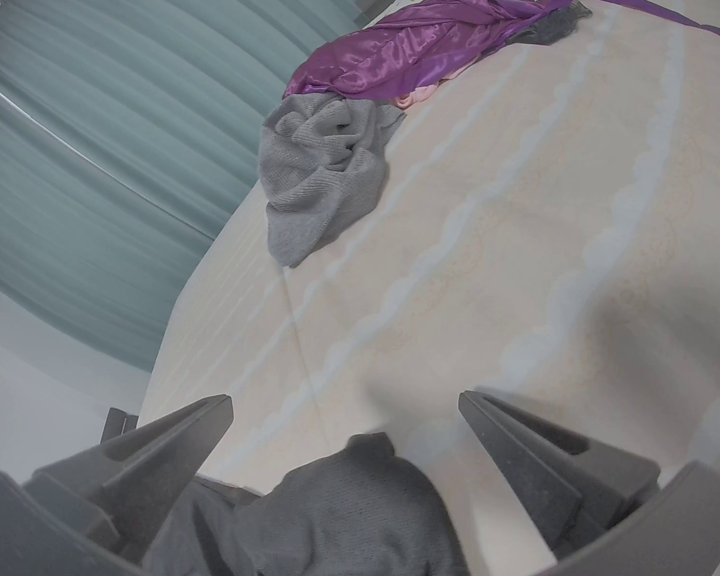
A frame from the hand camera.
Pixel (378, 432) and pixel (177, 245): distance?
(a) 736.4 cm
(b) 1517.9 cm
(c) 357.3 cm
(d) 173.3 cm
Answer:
d
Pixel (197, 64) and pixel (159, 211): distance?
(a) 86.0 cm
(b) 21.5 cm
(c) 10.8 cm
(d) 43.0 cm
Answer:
a
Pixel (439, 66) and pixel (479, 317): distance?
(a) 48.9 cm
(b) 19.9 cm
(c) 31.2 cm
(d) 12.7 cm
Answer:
c
